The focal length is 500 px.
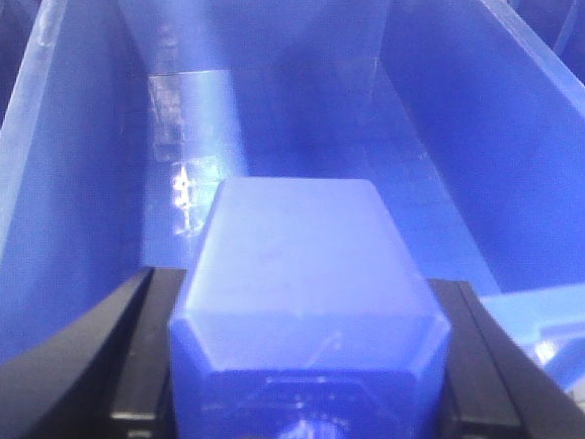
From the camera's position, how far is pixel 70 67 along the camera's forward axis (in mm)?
352

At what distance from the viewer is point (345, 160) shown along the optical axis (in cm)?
50.0

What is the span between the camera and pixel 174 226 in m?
0.439

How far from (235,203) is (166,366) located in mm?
44

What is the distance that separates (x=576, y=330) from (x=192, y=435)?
0.190m

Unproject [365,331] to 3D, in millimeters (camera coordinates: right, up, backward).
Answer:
(11, -17, -75)

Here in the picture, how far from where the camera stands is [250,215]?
0.369 ft

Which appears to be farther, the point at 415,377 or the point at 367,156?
the point at 367,156

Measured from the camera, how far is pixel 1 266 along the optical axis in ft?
0.717

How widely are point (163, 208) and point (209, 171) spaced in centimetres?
6.1

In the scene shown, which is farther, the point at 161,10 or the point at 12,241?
the point at 161,10

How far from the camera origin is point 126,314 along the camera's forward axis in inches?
3.70

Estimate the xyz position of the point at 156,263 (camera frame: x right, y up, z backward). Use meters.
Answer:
(-0.112, -0.036, -0.415)

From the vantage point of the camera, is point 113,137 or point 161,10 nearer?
point 113,137

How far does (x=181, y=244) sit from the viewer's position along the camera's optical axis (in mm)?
426

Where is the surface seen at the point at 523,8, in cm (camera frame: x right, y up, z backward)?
(25.2, 23.1, -54.2)

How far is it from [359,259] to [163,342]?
0.039 m

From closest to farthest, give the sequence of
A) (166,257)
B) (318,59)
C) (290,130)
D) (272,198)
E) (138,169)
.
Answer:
(272,198), (166,257), (138,169), (290,130), (318,59)

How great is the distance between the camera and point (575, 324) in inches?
8.35

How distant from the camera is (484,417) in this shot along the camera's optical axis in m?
0.074

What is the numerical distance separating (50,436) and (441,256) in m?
0.392

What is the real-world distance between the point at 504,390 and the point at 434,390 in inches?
0.42

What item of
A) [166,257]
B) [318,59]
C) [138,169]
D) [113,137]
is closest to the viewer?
[166,257]
